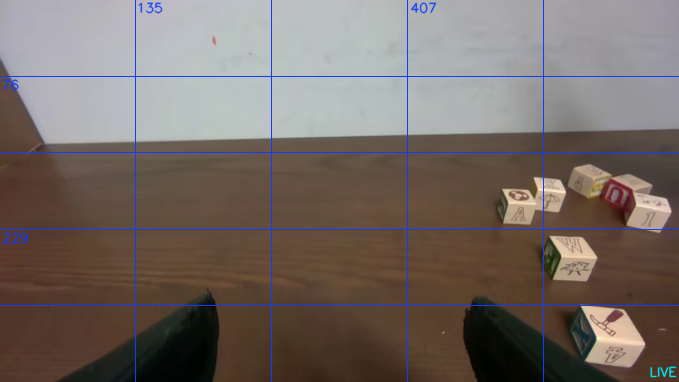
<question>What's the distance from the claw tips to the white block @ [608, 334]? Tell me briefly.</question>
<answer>The distance separating the white block @ [608, 334] from the fingertips is 243 mm.</answer>
